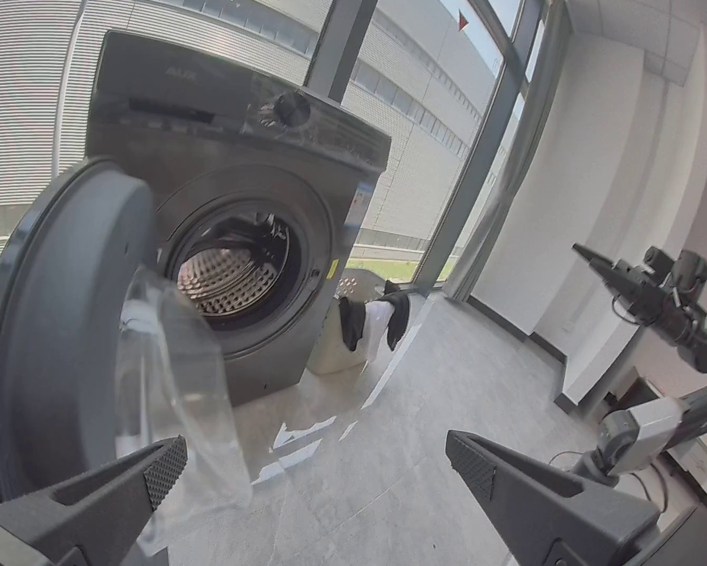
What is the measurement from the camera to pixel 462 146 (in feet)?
6.229

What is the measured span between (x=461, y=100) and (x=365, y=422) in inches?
77.18

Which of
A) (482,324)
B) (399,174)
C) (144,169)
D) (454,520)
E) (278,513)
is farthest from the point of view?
(482,324)

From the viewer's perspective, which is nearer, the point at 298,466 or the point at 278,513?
the point at 278,513

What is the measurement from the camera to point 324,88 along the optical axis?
2.920 ft

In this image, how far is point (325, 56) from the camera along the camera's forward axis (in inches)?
34.46

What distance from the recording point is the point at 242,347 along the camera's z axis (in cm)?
65.2

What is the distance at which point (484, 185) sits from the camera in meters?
2.210

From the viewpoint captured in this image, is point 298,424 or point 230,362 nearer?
point 230,362

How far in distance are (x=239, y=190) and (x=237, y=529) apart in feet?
2.439

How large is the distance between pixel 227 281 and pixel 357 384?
26.53 inches

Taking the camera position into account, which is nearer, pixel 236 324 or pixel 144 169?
pixel 144 169

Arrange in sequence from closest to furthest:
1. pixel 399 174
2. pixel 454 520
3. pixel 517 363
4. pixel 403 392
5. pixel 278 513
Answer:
1. pixel 278 513
2. pixel 454 520
3. pixel 403 392
4. pixel 399 174
5. pixel 517 363

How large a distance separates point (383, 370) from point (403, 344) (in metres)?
0.327

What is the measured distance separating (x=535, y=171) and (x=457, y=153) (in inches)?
34.74

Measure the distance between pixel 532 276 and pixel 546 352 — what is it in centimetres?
81.3

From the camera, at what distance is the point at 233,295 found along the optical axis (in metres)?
0.718

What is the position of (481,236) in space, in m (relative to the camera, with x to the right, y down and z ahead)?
(1.143, -0.419, 2.378)

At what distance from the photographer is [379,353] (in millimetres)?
1371

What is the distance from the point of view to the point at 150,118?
278 millimetres

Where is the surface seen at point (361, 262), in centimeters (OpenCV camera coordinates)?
(5.1, -13.1, 174.9)

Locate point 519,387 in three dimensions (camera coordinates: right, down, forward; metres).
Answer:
(1.093, 0.651, 1.609)

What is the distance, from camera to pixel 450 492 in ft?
2.540
